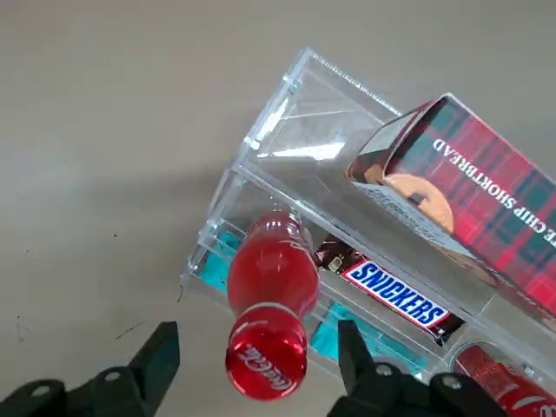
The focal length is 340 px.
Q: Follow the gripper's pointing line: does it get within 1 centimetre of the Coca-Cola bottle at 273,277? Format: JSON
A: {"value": false}
